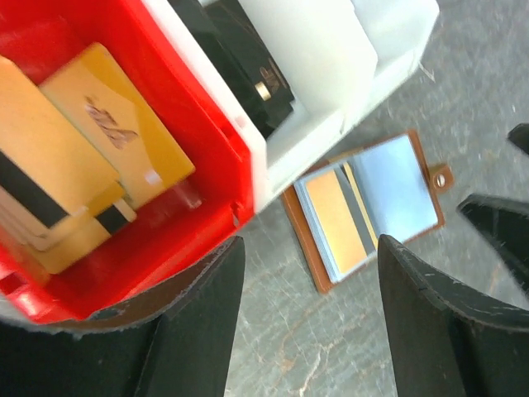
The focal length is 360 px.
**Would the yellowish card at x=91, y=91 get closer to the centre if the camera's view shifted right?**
No

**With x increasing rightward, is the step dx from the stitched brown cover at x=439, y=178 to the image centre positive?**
No

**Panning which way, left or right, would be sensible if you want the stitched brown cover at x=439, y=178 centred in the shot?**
Right

